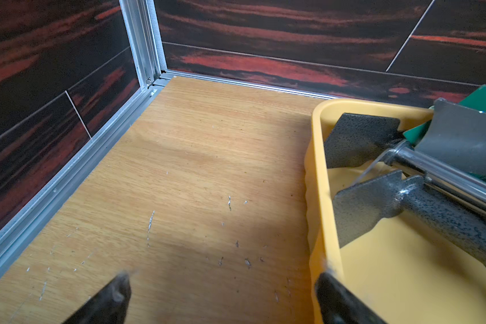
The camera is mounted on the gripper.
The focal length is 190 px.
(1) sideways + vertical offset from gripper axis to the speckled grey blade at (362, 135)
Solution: It's 15.5cm to the right and 2.9cm up in the gripper's frame.
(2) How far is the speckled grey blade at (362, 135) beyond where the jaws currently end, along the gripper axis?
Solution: 14.0cm from the fingertips.
